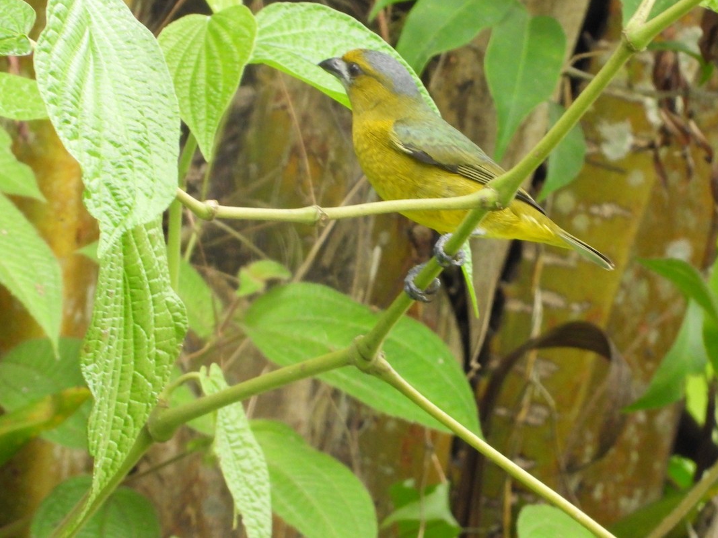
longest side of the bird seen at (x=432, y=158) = 4 in.
